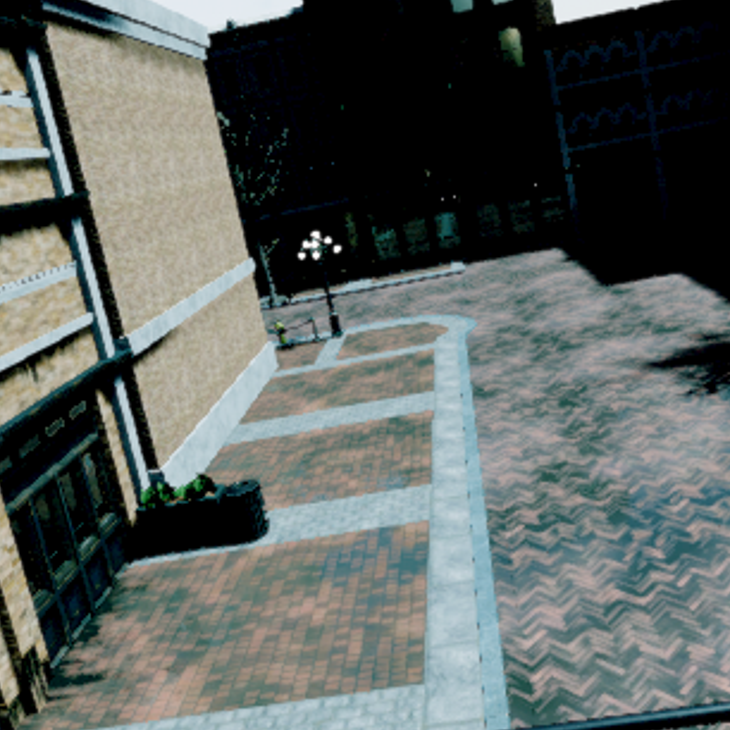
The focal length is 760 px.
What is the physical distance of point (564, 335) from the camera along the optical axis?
69.7 feet

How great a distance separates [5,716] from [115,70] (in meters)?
11.7

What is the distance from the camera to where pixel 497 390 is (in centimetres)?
1820

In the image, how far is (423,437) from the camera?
16.1 meters

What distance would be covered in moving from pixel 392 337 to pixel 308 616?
46.9 ft

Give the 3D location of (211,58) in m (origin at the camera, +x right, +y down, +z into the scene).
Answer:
(-7.95, -15.94, 37.93)

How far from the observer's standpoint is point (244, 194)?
3546 cm

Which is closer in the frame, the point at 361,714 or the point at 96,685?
the point at 361,714

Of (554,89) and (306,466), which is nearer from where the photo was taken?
(306,466)

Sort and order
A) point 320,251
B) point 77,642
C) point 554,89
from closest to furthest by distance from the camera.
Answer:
point 77,642, point 320,251, point 554,89

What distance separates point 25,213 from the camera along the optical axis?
37.7ft

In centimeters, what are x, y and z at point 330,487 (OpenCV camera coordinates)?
(-62, 219, 1479)

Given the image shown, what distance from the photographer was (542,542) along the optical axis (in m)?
11.6

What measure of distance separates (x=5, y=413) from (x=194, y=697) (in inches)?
172

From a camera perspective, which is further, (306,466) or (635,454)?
(306,466)

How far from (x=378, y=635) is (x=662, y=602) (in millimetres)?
3543

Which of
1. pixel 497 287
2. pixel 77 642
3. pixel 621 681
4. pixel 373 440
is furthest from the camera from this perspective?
pixel 497 287

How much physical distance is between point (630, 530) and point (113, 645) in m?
7.49

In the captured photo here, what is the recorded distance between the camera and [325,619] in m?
10.9

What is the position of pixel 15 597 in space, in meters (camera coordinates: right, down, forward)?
(-4.32, 2.79, 10.18)

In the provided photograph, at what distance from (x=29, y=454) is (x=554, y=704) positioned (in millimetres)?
7654

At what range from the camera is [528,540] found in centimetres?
1176

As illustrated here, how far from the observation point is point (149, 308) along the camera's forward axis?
15.6m
